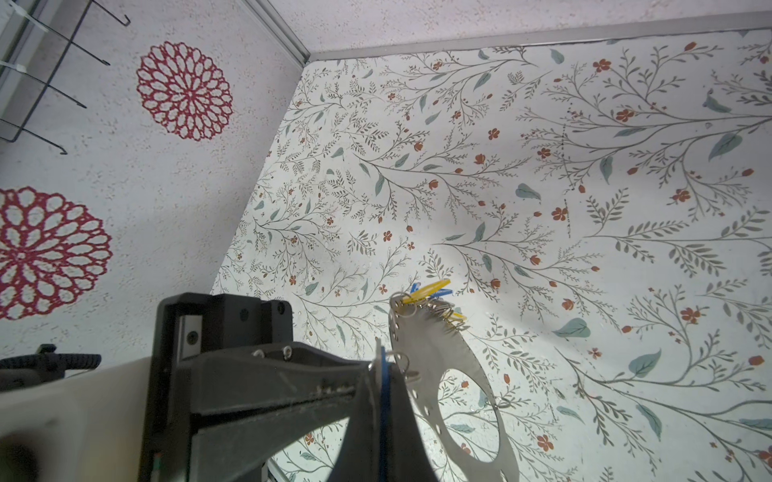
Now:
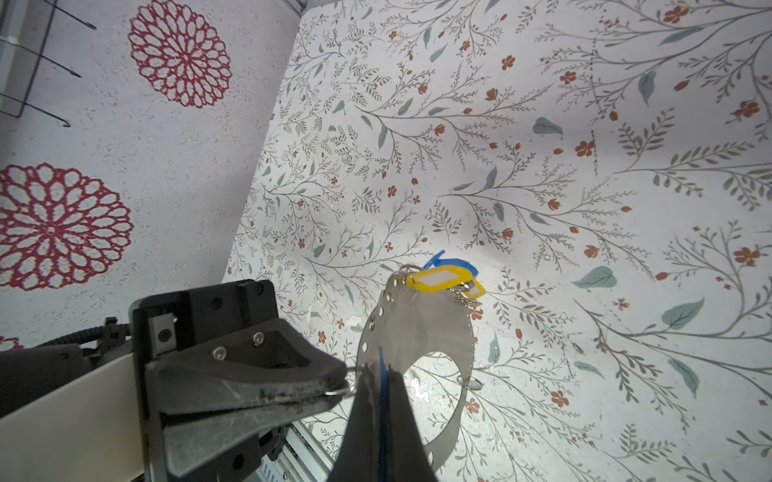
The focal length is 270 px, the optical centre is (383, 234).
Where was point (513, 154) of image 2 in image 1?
[499, 212]
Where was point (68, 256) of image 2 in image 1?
[34, 284]
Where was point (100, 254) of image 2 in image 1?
[71, 283]
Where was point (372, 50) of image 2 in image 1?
[372, 107]
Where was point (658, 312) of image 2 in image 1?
[626, 361]
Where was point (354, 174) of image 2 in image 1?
[350, 217]
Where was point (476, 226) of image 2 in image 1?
[466, 274]
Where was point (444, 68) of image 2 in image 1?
[438, 131]
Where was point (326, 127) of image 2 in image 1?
[324, 170]
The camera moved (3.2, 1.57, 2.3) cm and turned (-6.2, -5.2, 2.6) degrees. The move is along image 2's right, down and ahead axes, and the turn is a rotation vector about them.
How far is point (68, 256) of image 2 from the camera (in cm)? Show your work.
Same point in image 1: (34, 284)
Lens distortion: small
With the camera's turn undone = (34, 284) rotated by (6.2, 5.2, -2.6) degrees = (99, 264)
Shift in x = 99 - 68 = 31 px
Pixels from centre = 99 - 383 = -284 px
Depth = (focal length * move right - pixels from centre * move ahead) / shift = (270 * 3.2 - (-284) * 2.3) / 31 = (864 - (-653.2)) / 31 = 1517.2 / 31 = 48.9 cm
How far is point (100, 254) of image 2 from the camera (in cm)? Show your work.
Same point in image 1: (71, 283)
Lens distortion: small
With the camera's turn undone = (71, 283) rotated by (6.2, 5.2, -2.6) degrees = (128, 262)
Shift in x = 128 - 100 = 28 px
Pixels from centre = 128 - 383 = -255 px
Depth = (focal length * move right - pixels from centre * move ahead) / shift = (270 * 3.2 - (-255) * 2.3) / 28 = (864 - (-586.5)) / 28 = 1450.5 / 28 = 51.8 cm
